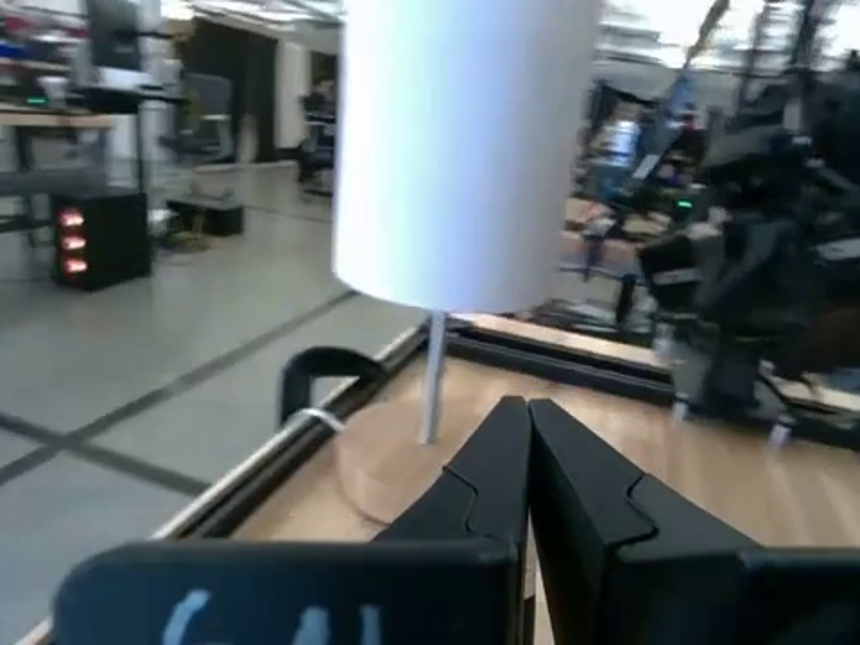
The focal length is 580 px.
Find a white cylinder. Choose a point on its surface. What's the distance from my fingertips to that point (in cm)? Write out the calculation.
Where the fingertips would meet: pixel (536, 429), depth ≈ 11.0 cm
White cylinder: pixel (464, 74), depth ≈ 32.0 cm
Forward = object depth - fingertip depth = 32.0 - 11.0 = 21.0 cm
Right of the fingertips ≈ -2.0 cm
Down from the fingertips ≈ -16.0 cm
Total distance = √(forward² + right² + down²) = √(21.0² + (-2.0)² + (-16.0)²) = 26.5 cm
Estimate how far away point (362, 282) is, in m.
0.374
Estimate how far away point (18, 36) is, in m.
3.675
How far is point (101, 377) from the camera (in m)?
2.412
